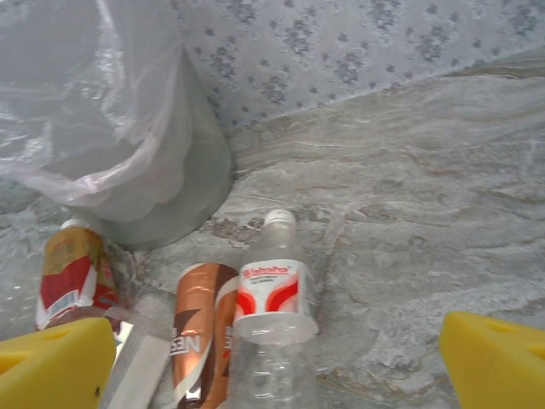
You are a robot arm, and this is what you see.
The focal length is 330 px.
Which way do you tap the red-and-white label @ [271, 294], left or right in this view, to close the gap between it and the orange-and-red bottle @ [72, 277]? left
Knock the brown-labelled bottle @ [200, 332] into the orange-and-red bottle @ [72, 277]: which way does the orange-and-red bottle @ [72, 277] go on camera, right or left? left
